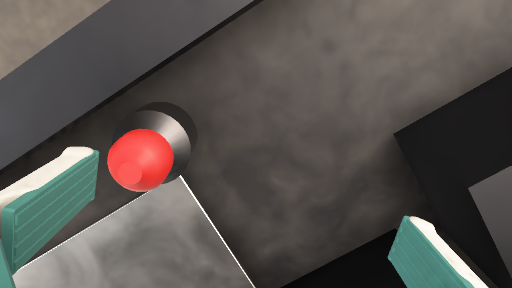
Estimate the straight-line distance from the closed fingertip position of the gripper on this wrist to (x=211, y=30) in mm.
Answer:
144

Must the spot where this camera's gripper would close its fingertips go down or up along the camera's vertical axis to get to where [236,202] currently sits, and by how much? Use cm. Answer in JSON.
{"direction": "down", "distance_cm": 2.7}

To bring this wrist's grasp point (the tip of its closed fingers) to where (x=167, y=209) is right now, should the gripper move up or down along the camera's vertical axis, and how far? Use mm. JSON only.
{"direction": "down", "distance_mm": 32}

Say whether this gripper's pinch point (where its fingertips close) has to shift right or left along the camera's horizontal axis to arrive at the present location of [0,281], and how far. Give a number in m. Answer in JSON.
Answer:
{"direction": "left", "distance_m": 0.055}

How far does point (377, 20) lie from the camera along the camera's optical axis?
0.978 ft

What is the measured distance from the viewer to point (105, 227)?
13.52 inches

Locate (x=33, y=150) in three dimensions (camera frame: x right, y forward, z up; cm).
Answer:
(-18.5, 29.6, -0.5)

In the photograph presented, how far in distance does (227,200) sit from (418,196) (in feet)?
0.61

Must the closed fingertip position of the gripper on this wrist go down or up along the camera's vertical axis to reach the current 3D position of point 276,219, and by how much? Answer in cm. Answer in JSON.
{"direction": "down", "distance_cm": 4.5}

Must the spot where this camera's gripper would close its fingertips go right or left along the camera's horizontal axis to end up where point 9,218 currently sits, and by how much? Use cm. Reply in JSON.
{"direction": "left", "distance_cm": 7.1}

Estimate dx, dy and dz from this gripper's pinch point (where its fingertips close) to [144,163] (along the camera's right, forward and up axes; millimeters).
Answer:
(-73, 72, 16)

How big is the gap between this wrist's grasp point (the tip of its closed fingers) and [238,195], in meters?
0.18

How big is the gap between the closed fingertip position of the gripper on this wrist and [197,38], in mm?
134

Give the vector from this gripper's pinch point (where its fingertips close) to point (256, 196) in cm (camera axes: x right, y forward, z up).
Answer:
(0.3, 17.5, -2.1)

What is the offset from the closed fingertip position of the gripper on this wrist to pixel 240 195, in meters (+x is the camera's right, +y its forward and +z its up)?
(-0.013, 0.175, -0.020)

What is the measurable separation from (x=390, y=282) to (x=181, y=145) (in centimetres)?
20.9

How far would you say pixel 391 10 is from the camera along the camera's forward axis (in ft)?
0.97

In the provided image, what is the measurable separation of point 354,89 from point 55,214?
0.838 ft

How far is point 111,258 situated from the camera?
1.146 feet

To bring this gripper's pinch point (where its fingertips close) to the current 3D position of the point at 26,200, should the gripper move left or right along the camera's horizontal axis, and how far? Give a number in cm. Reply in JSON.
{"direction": "left", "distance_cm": 6.9}
